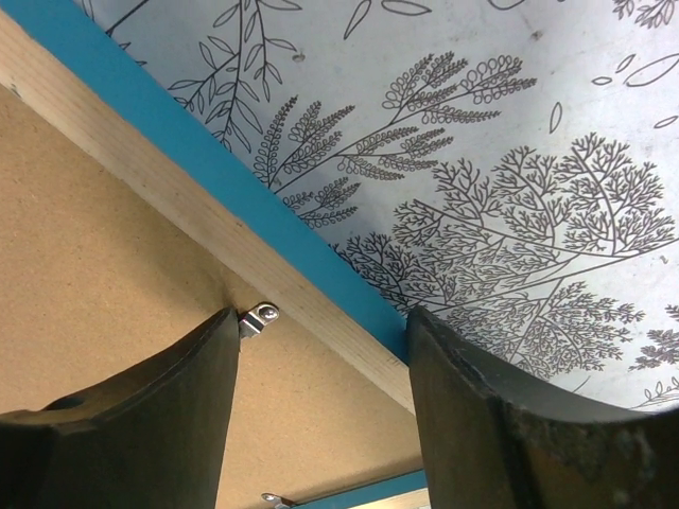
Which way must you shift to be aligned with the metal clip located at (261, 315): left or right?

left

